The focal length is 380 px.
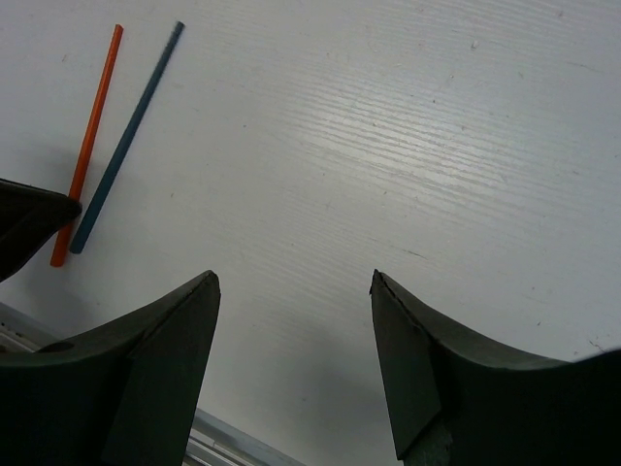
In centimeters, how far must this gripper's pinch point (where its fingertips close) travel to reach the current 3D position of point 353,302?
10.1

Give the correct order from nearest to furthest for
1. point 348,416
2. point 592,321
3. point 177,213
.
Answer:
1. point 592,321
2. point 348,416
3. point 177,213

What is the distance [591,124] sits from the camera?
0.686ft

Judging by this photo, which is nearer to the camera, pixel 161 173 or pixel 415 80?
pixel 415 80

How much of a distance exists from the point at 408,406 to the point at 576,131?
0.198m

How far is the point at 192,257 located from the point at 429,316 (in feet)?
0.672

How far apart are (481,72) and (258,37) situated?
0.145 meters

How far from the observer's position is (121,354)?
0.243 feet

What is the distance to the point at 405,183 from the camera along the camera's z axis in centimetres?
23.3

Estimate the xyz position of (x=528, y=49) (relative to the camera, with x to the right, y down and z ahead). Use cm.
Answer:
(12.5, -10.9, 21.6)

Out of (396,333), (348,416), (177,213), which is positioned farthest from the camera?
(177,213)

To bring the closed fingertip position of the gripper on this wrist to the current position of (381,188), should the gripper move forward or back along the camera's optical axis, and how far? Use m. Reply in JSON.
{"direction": "forward", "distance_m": 0.087}

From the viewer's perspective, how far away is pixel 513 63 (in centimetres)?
21.8

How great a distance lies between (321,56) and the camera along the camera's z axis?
24.5 cm

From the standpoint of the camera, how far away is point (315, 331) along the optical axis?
248 mm

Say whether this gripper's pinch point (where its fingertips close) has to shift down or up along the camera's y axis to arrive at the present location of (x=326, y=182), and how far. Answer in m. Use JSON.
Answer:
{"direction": "up", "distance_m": 0.053}

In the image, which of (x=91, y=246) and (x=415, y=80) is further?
(x=91, y=246)

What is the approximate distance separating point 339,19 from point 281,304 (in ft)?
0.617

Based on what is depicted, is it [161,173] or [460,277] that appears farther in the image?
[161,173]

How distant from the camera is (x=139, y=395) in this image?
0.081 m

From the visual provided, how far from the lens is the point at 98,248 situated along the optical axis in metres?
0.287

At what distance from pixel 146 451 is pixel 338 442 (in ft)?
0.617

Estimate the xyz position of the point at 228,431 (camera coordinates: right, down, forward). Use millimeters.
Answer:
(-57, 135, 264)

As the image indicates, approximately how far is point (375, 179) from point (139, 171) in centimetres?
17.2

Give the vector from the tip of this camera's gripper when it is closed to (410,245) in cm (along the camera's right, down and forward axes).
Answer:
(6.8, -1.3, 8.3)

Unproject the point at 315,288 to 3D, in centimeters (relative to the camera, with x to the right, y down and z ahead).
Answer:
(0.3, 3.2, 24.7)

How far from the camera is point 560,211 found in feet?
0.699
